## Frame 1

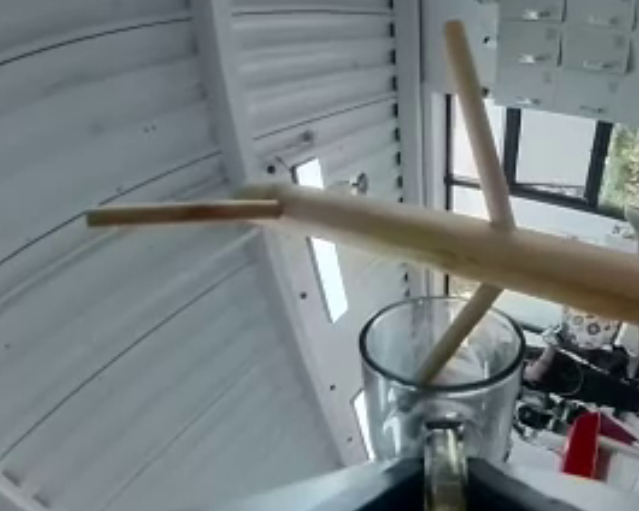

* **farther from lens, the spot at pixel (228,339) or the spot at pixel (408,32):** The spot at pixel (408,32)
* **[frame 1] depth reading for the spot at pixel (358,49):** 2.8 m
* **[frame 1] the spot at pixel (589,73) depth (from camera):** 1.8 m
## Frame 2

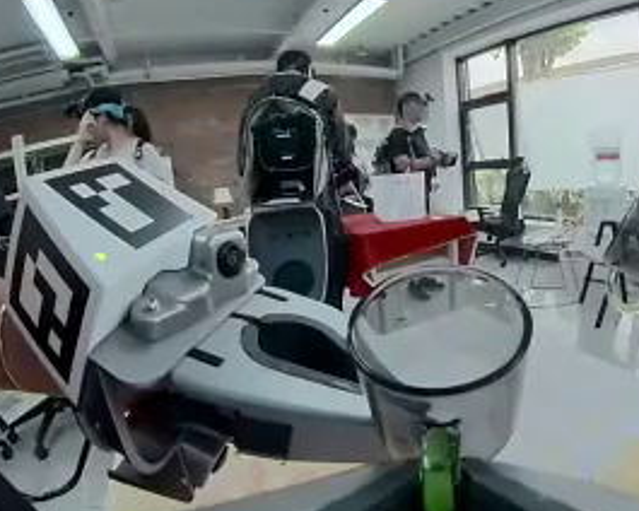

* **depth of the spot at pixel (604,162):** 2.4 m
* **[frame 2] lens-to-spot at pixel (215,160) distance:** 4.8 m
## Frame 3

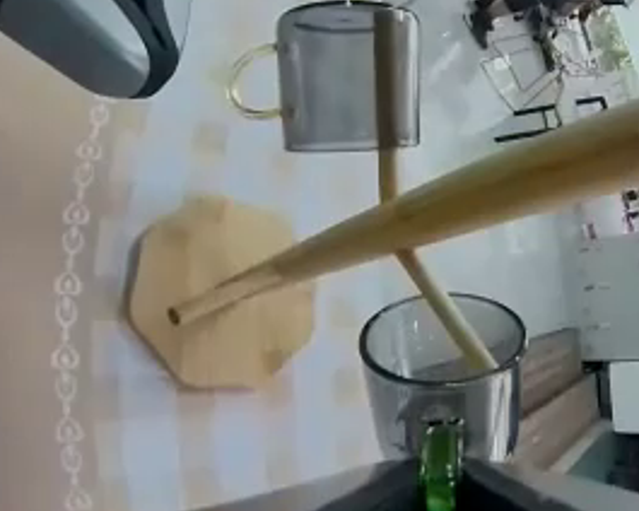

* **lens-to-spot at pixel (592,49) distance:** 2.7 m
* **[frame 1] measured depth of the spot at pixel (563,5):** 1.7 m
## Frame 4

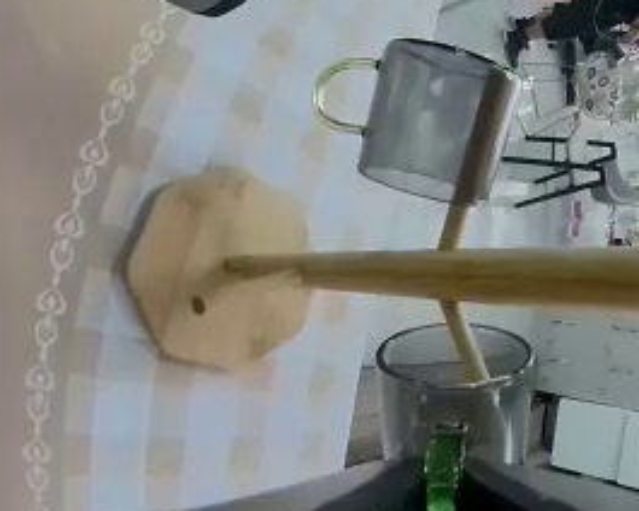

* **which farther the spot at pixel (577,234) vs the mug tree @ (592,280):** The spot at pixel (577,234)
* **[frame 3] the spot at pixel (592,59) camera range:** 2.7 m
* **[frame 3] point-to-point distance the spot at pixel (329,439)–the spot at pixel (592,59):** 4.1 m
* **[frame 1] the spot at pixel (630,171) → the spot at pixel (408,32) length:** 2.4 m
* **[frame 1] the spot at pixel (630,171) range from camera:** 2.4 m
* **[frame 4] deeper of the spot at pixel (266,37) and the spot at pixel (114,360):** The spot at pixel (266,37)
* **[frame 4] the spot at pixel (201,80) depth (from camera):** 0.3 m
